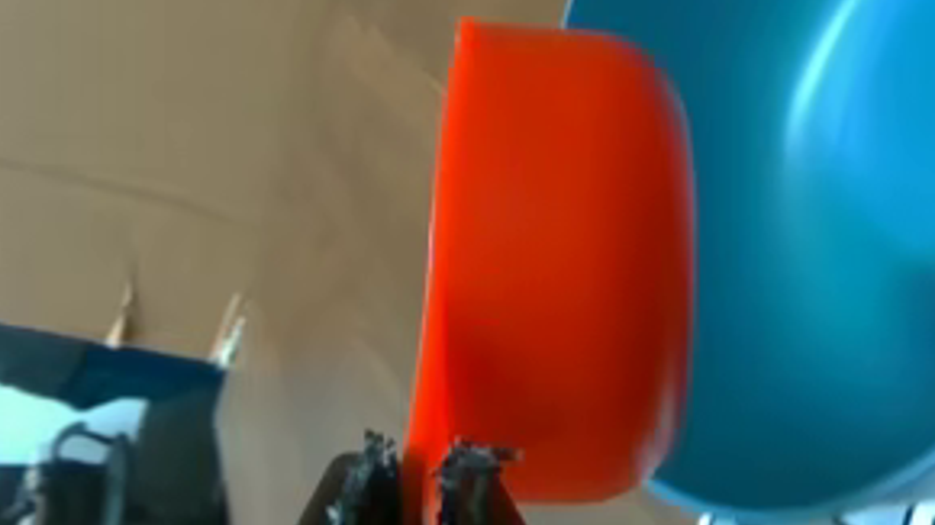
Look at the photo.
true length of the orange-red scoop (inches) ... 2.2
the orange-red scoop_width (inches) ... 1.1
